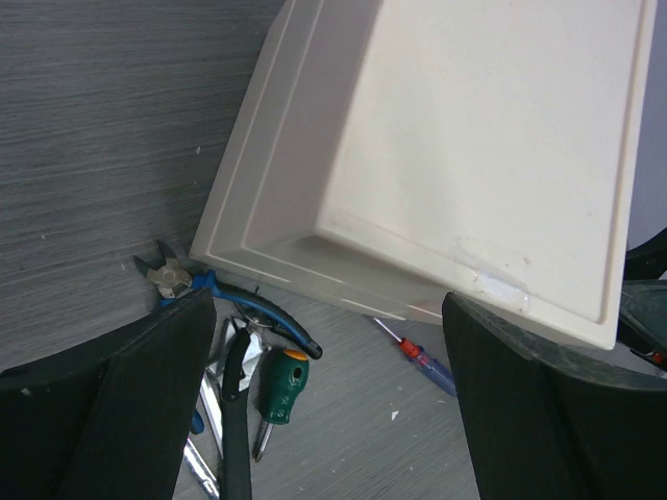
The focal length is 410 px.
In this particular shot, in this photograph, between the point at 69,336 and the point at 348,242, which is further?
the point at 69,336

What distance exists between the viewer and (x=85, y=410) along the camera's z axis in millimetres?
71

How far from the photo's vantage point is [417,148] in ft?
0.48

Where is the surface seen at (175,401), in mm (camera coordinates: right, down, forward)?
(-43, 41, 111)

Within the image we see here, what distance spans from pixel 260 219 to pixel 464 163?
0.295 feet

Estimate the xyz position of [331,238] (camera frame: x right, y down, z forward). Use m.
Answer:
(-0.001, -0.004, 0.131)

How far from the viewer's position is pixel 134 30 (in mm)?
323

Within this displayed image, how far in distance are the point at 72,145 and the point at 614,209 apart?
0.35 metres

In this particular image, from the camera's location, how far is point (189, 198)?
33.7cm

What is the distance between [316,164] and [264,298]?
0.713 ft

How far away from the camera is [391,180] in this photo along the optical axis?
0.463 ft

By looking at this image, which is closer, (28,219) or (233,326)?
(28,219)

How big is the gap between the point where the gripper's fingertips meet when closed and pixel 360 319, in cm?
26.7

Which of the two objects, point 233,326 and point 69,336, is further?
point 233,326

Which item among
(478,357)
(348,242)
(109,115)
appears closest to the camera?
(478,357)

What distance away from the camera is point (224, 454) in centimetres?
33.1

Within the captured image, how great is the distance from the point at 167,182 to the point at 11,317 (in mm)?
143

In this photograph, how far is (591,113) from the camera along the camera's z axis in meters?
0.20

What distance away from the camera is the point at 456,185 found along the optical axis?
0.16m

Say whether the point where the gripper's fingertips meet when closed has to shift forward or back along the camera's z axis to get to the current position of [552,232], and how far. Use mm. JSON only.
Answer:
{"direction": "forward", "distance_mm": 32}

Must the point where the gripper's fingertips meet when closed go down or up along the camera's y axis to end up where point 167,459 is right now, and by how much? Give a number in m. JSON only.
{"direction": "down", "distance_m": 0.038}

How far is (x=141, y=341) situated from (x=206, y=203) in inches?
10.28

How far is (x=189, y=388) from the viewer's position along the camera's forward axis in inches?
4.78

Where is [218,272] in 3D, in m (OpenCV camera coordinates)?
(-0.097, 0.018, 0.343)

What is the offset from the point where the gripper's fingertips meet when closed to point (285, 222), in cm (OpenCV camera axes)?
(-1.6, -2.8, 0.4)

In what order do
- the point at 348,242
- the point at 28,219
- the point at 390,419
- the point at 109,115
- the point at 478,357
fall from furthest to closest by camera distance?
the point at 390,419 > the point at 109,115 > the point at 28,219 > the point at 348,242 > the point at 478,357

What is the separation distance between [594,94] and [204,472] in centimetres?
37.3
